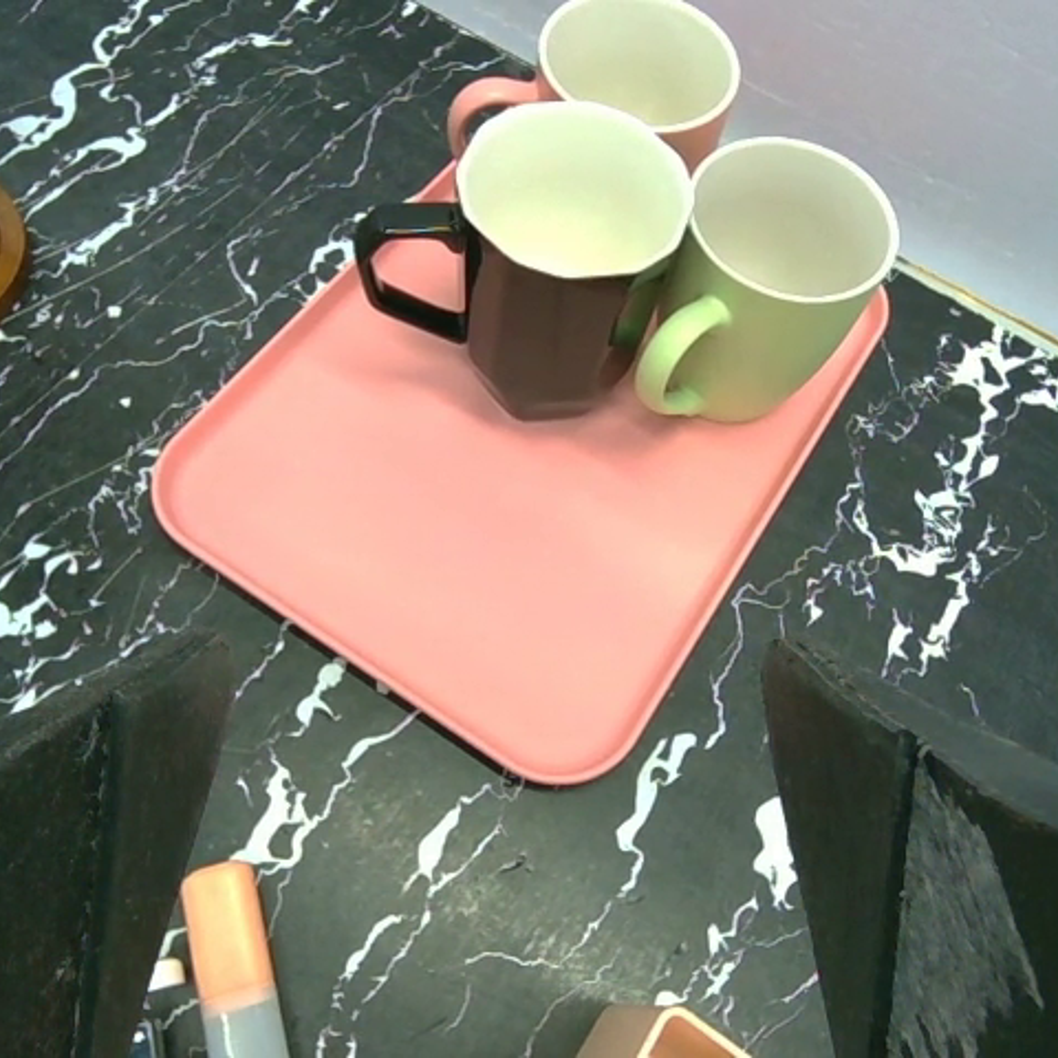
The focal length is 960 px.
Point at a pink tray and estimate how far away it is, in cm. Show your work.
Position in the image: (503, 556)
Endpoints: (312, 300), (744, 561)
Size in pixels = sqrt((744 - 312)^2 + (561 - 300)^2) = 505 px
True size ≈ 22.2 cm
Distance = focal length * true size / size in pixels = 960 * 22.2 / 505 = 42.2 cm
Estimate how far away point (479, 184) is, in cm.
33.2
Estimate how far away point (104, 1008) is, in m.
0.11
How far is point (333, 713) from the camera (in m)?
0.36
